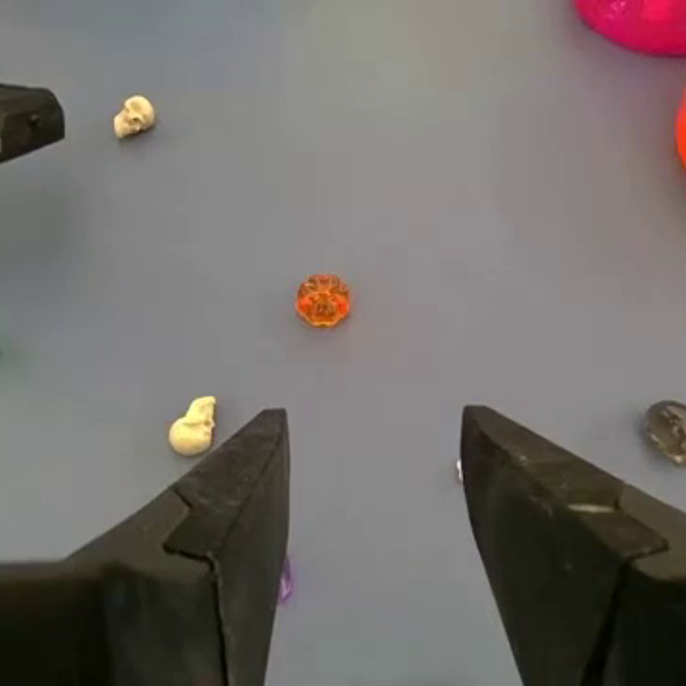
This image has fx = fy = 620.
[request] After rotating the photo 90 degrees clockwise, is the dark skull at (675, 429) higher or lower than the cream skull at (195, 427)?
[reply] lower
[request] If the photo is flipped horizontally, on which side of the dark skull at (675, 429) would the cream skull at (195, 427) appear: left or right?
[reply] right
